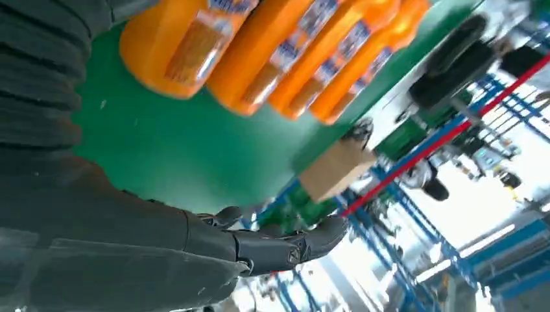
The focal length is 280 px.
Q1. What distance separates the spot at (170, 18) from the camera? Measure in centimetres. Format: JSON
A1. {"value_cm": 23.0}

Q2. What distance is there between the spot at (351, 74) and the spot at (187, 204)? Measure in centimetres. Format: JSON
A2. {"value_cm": 45.9}

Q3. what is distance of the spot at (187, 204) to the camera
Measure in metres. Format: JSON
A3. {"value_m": 0.660}

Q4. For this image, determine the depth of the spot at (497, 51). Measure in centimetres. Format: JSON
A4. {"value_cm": 86.4}

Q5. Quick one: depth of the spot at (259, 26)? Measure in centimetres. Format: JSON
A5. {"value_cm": 30.7}

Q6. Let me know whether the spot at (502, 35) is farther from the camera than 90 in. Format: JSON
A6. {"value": false}

